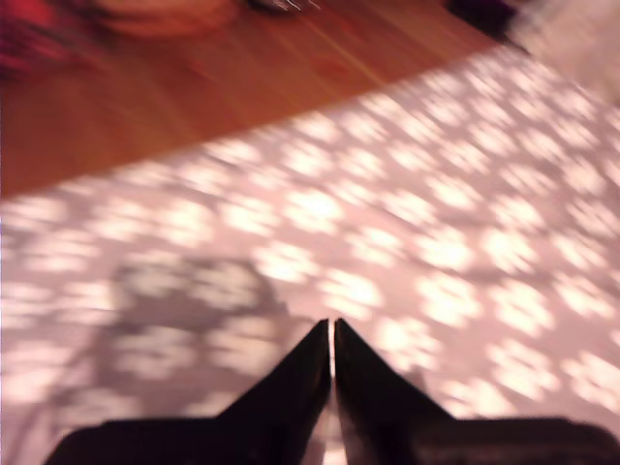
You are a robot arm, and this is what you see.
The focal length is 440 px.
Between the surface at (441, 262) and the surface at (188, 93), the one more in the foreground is the surface at (441, 262).
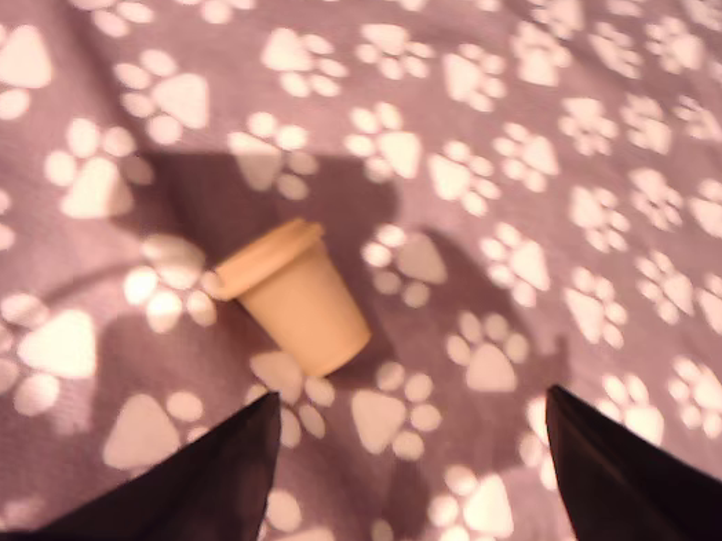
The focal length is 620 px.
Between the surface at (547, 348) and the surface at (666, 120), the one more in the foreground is the surface at (547, 348).
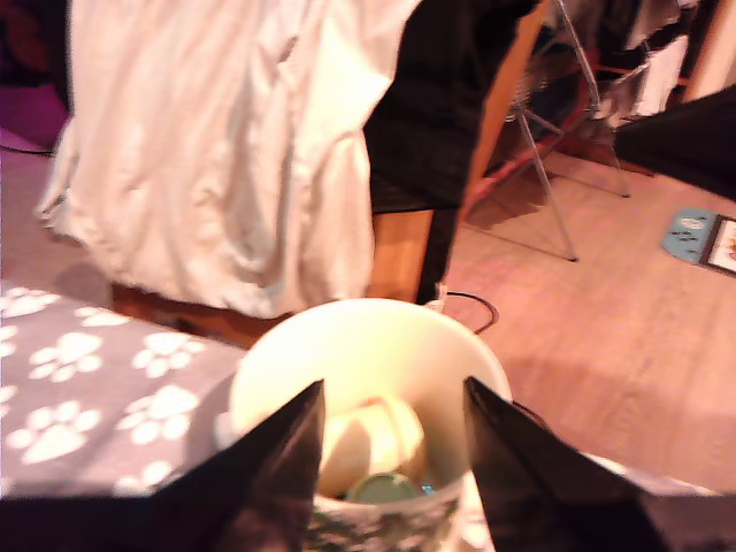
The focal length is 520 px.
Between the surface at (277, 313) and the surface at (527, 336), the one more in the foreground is the surface at (277, 313).
